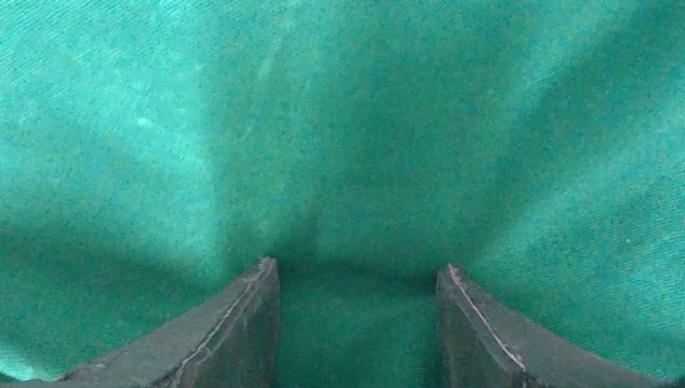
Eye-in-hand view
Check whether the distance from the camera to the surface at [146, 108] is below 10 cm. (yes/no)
no
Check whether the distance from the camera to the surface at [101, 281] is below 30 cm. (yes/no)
yes
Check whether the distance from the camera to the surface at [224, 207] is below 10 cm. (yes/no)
no
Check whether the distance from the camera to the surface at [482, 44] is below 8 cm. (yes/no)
no
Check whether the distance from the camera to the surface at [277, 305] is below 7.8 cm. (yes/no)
no
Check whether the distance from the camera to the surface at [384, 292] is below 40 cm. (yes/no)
yes
